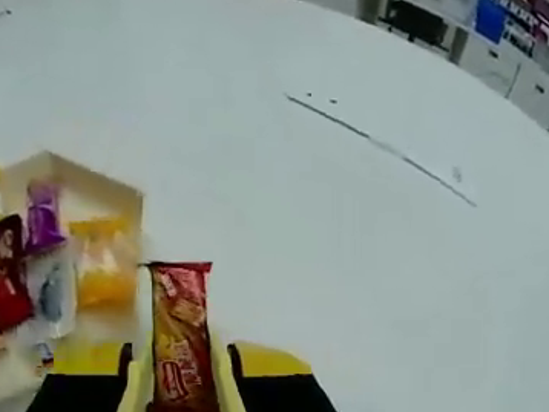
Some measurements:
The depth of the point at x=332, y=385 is 19.9 cm.
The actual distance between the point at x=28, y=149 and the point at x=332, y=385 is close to 37.4 cm.
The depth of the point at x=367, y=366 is 21.2 cm.
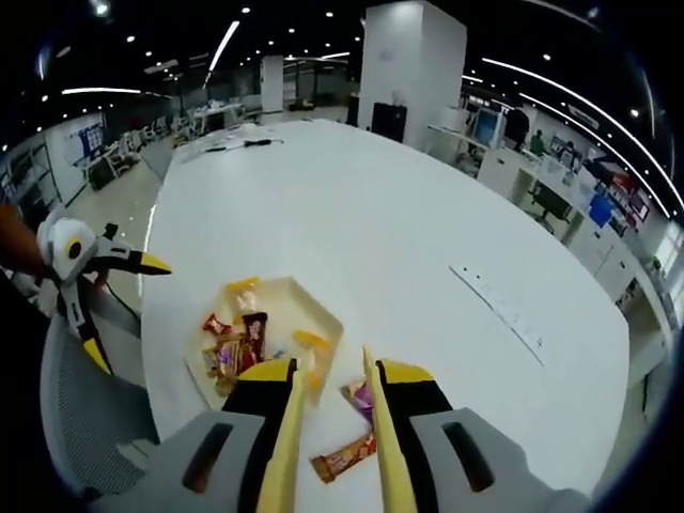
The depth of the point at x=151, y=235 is 44.6 cm.
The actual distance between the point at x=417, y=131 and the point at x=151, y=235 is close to 283.7 cm.
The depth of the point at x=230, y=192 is 59.9 cm.
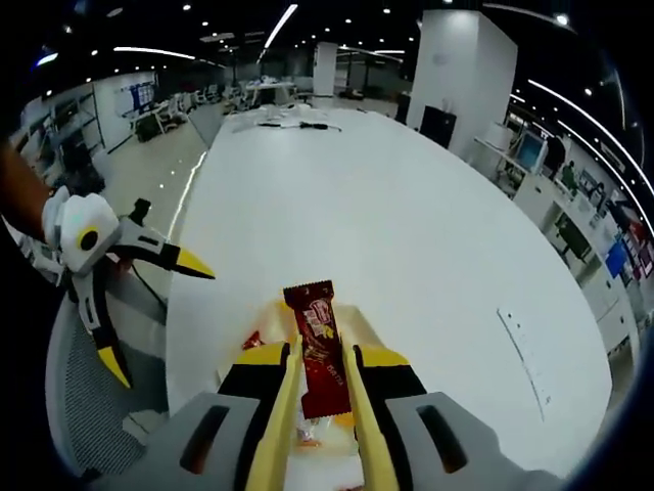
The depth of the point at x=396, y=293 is 33.9 cm.
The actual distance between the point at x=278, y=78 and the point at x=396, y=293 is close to 637.3 cm.
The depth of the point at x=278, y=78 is 440.3 cm.
